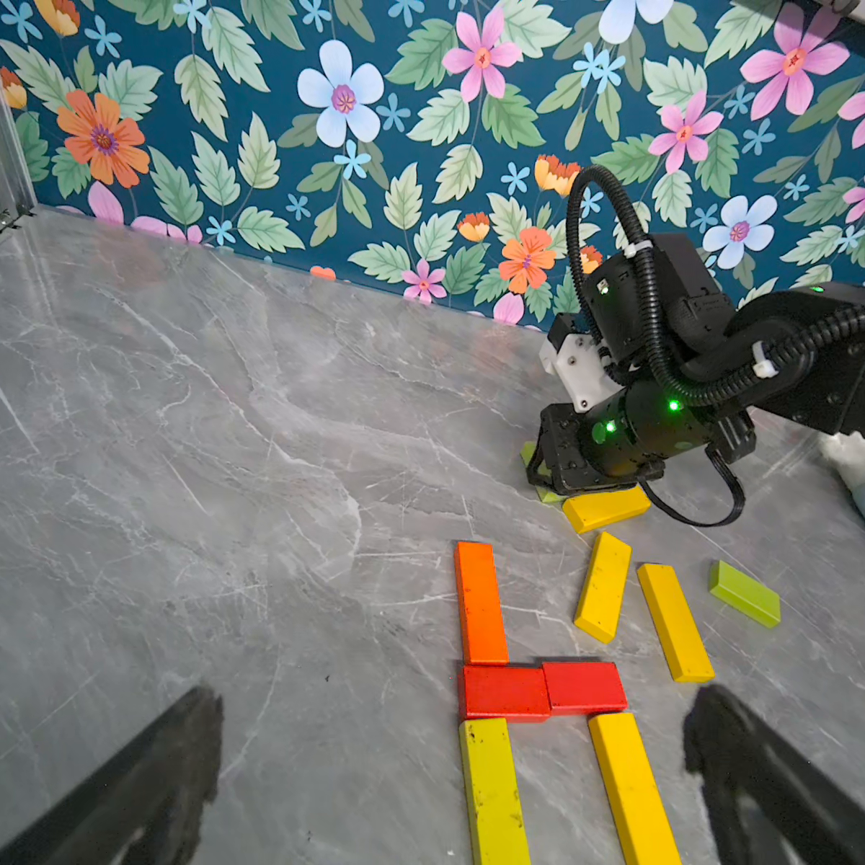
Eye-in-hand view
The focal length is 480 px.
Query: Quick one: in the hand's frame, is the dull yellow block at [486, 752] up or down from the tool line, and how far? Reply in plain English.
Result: You need 8.2 in down.
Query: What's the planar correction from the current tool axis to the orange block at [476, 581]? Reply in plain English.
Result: It's 0.3 in right and 6.8 in down in the gripper's frame.
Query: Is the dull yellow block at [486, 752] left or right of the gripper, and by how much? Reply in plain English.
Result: Roughly 0.5 in right.
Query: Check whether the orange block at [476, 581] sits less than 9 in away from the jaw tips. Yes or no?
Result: no
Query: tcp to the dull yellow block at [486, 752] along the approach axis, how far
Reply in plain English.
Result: Looks like 4.7 in.
